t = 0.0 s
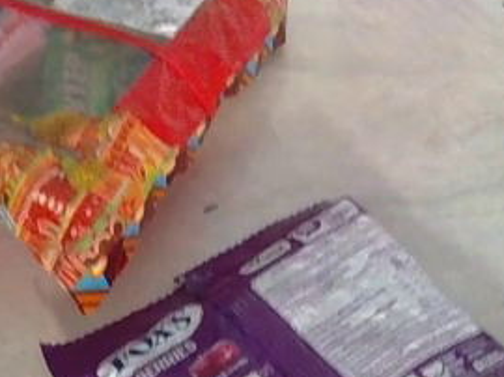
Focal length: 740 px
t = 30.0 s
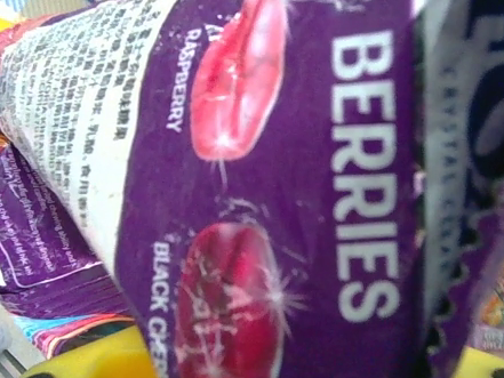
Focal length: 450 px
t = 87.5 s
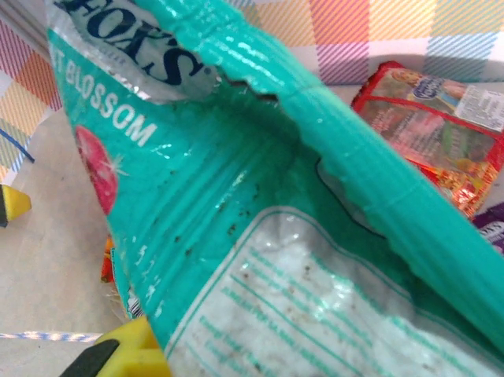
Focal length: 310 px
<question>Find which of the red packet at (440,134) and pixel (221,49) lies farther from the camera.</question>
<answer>Given the red packet at (440,134) and pixel (221,49), the farther one from the lens is the red packet at (440,134).</answer>
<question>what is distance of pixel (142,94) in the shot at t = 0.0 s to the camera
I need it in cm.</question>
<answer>The range from the camera to pixel (142,94) in the shot at t = 0.0 s is 29.0 centimeters.</answer>
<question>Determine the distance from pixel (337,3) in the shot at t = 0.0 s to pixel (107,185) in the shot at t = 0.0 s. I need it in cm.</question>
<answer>Taking depth into account, pixel (337,3) in the shot at t = 0.0 s and pixel (107,185) in the shot at t = 0.0 s are 20.9 centimeters apart.</answer>
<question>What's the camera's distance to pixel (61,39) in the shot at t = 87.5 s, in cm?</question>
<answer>Pixel (61,39) in the shot at t = 87.5 s sits 7.1 centimeters from the camera.</answer>
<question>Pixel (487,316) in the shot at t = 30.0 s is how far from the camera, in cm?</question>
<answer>Relative to the camera, pixel (487,316) in the shot at t = 30.0 s sits at a depth of 37.1 centimeters.</answer>
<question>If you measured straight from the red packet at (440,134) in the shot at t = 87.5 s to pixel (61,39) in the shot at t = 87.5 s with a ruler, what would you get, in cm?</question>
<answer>A string stretched from the red packet at (440,134) in the shot at t = 87.5 s to pixel (61,39) in the shot at t = 87.5 s would measure 46.2 centimeters.</answer>
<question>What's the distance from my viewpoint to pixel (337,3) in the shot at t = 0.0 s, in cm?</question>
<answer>Pixel (337,3) in the shot at t = 0.0 s sits 41.6 centimeters from the camera.</answer>
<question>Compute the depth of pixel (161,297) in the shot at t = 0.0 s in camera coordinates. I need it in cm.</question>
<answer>Pixel (161,297) in the shot at t = 0.0 s sits 29.1 centimeters from the camera.</answer>
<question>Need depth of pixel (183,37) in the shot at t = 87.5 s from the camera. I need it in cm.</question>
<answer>The z-distance from the camera to pixel (183,37) in the shot at t = 87.5 s is 6.2 centimeters.</answer>
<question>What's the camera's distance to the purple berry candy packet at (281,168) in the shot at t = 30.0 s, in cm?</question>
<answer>The estimated depth of the purple berry candy packet at (281,168) in the shot at t = 30.0 s from the camera is 5.0 centimeters.</answer>
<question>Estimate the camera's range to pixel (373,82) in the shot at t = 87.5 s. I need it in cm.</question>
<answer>Pixel (373,82) in the shot at t = 87.5 s is at a depth of 50.4 centimeters.</answer>
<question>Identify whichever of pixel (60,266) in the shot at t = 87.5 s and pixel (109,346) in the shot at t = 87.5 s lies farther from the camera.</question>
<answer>Looking at pixel (60,266) in the shot at t = 87.5 s and pixel (109,346) in the shot at t = 87.5 s, the one further back is pixel (60,266) in the shot at t = 87.5 s.</answer>
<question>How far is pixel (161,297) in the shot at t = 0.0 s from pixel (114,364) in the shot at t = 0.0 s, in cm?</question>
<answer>The vector from pixel (161,297) in the shot at t = 0.0 s to pixel (114,364) in the shot at t = 0.0 s has a length of 4.4 centimeters.</answer>
